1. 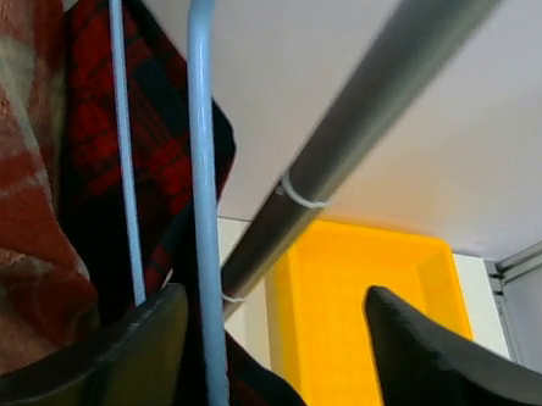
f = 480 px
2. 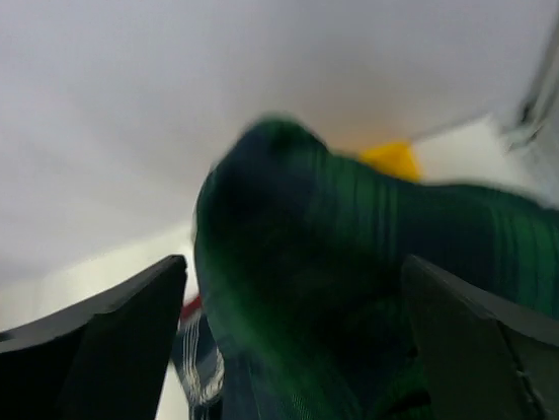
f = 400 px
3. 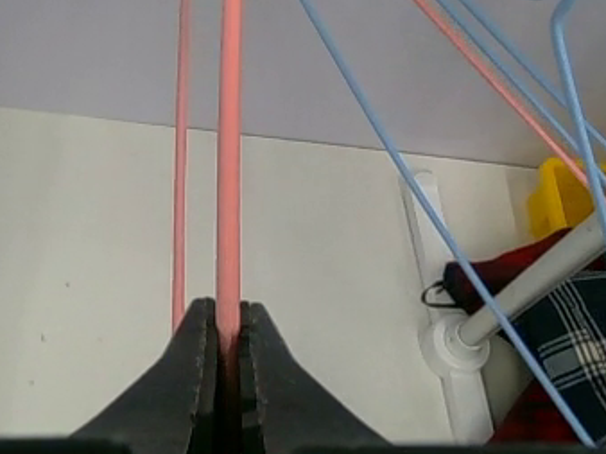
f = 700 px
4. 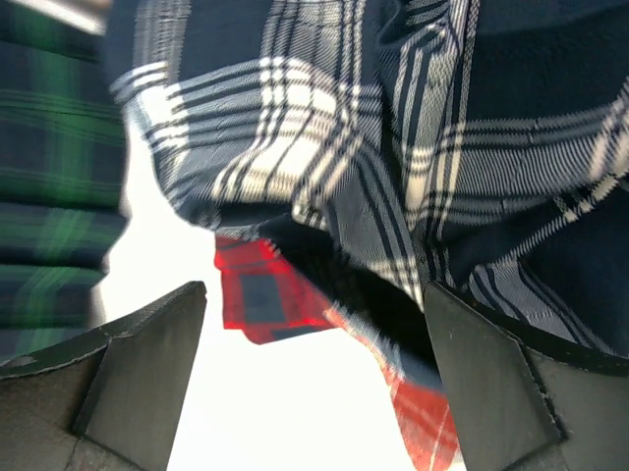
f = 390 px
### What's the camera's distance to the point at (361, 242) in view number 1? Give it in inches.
23.4

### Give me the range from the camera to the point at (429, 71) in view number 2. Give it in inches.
18.3

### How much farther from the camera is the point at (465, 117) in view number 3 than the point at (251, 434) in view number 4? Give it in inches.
13.7

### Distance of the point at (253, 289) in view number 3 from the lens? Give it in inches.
25.6

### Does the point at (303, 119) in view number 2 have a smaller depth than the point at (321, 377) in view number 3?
No.

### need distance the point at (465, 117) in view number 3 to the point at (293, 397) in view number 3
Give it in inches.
26.2

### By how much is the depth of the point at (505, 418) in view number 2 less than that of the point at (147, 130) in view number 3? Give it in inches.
24.9

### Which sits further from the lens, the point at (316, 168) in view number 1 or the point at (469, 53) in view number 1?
point at (469, 53) in view number 1

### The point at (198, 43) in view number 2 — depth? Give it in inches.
14.4

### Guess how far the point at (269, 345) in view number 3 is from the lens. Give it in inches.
4.4

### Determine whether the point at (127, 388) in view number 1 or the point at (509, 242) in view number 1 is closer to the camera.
point at (127, 388) in view number 1

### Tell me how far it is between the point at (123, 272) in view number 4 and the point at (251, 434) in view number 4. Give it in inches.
9.4

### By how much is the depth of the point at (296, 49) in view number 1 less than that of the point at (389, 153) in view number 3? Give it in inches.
15.6

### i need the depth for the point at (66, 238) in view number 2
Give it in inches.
24.8

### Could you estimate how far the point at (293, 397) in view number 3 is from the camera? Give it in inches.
3.7

